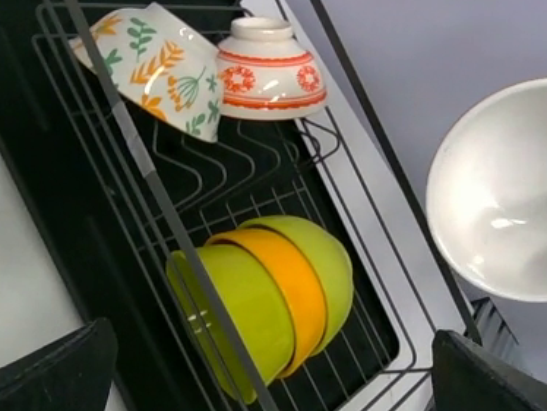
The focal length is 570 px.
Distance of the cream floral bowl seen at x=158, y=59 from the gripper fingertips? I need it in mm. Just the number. 270
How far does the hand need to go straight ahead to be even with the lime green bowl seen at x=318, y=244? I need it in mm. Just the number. 185
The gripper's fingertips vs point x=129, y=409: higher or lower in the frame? higher
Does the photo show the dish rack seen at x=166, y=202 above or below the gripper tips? above
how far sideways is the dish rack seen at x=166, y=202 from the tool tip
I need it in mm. 70 to the left
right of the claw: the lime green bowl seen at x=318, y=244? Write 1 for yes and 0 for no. 1
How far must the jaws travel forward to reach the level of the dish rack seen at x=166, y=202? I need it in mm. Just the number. 158
